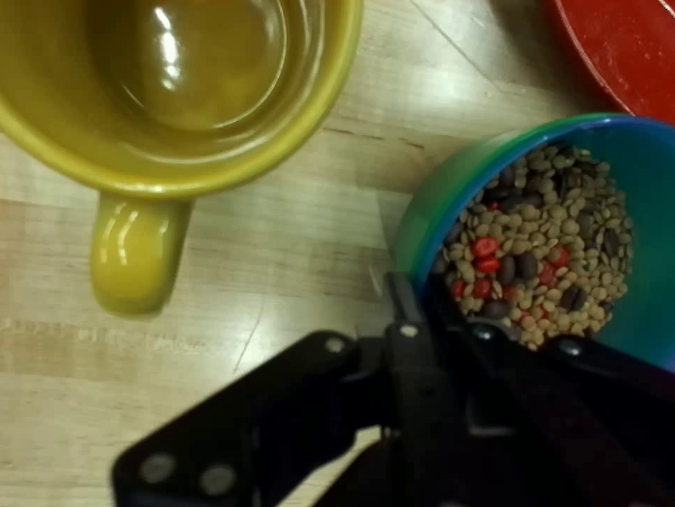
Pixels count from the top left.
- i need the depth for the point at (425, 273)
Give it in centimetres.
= 15.9
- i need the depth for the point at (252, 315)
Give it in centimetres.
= 23.4
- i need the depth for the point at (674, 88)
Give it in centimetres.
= 21.5
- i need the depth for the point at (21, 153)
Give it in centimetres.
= 20.2
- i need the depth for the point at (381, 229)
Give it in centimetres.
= 23.2
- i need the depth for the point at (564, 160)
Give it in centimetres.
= 20.8
